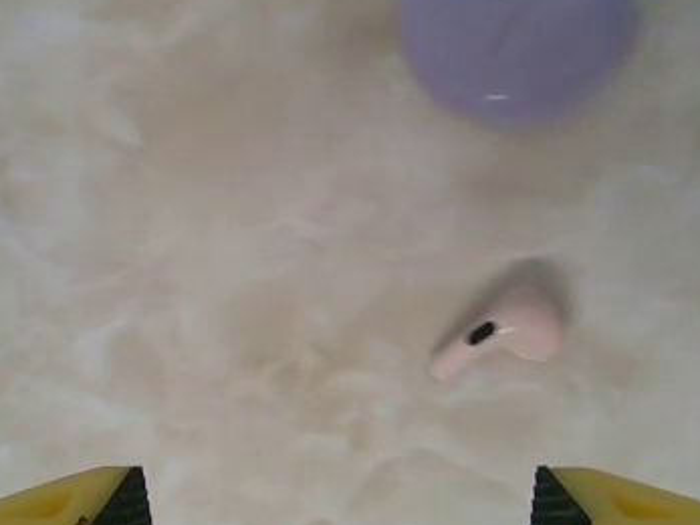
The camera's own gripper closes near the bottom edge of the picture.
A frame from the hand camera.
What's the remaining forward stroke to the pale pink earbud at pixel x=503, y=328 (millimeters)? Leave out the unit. 81
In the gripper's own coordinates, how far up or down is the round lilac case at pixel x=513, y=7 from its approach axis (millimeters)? 39 up
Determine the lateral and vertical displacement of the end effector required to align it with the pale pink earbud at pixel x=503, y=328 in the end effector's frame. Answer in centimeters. 3.7 right / 3.0 down
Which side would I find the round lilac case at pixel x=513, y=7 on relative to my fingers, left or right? right
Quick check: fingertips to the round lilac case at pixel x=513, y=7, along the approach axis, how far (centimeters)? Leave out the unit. 9.3
